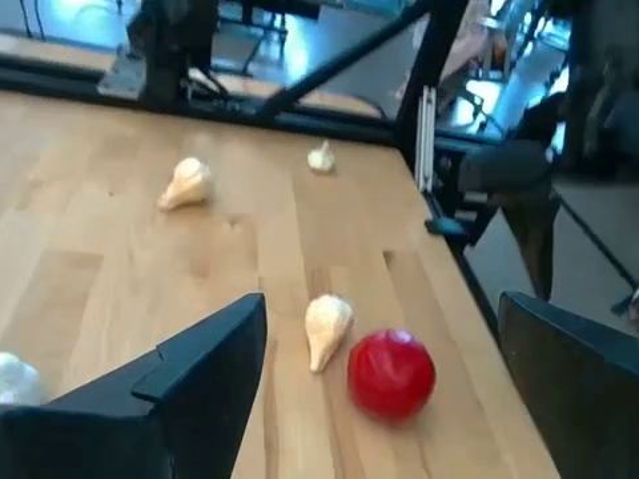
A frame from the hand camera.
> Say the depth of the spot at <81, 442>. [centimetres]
The spot at <81, 442> sits about 4.6 centimetres away.
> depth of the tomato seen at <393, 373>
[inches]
Around 12.1 inches.
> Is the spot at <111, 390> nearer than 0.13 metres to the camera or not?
yes
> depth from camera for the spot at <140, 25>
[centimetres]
About 54.6 centimetres from the camera.
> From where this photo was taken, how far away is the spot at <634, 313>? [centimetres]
Close to 182.0 centimetres.
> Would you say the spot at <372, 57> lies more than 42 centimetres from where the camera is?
yes
